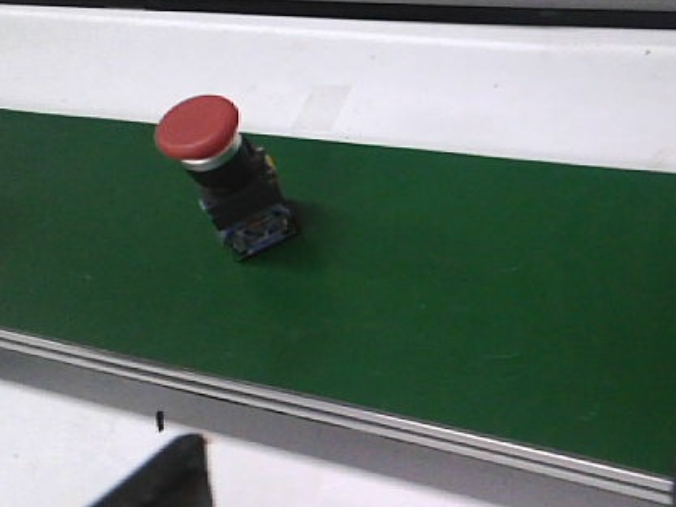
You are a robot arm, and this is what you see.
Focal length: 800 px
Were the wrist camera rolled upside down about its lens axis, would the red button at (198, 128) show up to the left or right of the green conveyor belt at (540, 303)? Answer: right
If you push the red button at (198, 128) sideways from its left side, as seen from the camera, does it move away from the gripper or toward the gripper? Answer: toward the gripper
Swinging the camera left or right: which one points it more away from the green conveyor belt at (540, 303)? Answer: left
